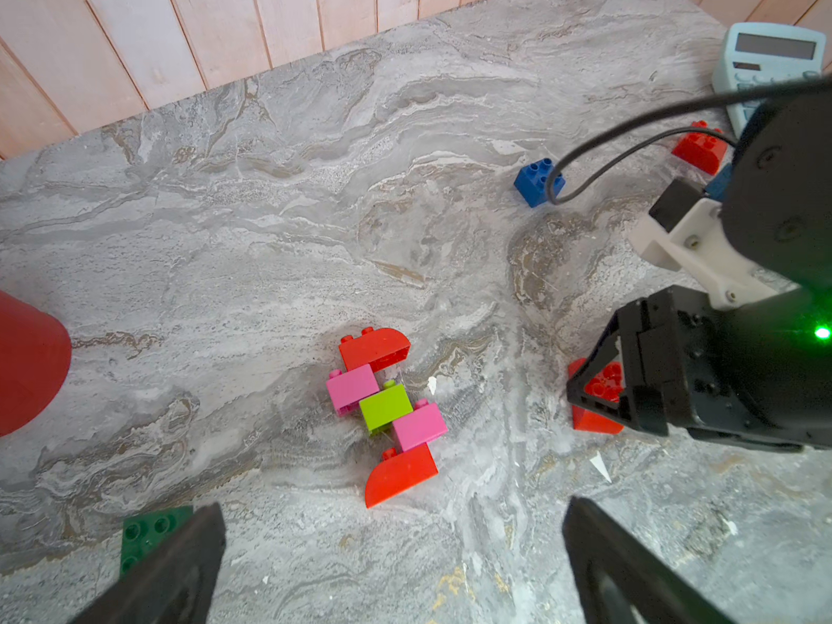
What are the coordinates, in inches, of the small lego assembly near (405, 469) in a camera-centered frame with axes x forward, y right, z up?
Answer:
(8.5, 0.3, -3.5)
